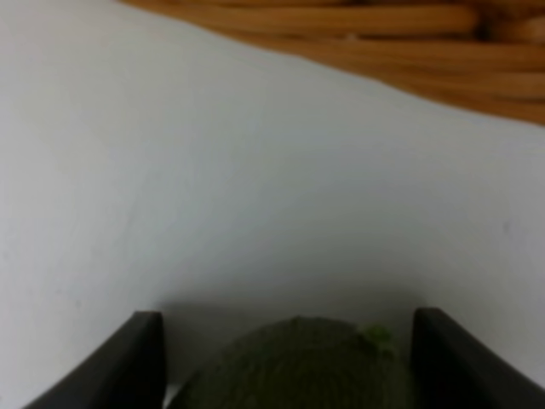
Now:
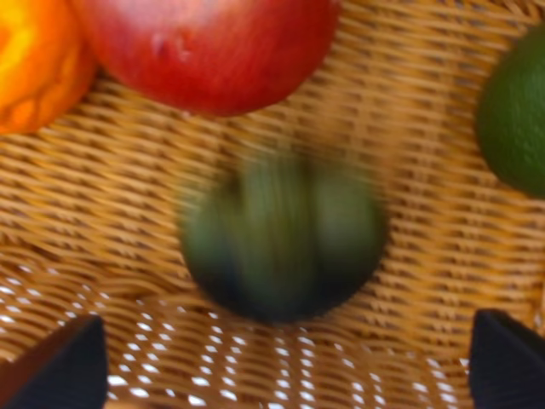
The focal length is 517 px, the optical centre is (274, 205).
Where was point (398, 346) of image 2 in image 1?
on the gripper
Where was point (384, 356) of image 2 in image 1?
on the gripper
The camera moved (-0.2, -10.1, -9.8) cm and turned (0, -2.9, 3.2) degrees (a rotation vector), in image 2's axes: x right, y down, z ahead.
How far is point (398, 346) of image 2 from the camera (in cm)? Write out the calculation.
Match in image 1: it moves with the camera, so can't triangulate
Estimated depth ≈ 9.7 cm
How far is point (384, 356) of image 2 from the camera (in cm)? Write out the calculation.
Match in image 1: it moves with the camera, so can't triangulate
Estimated depth ≈ 9.8 cm
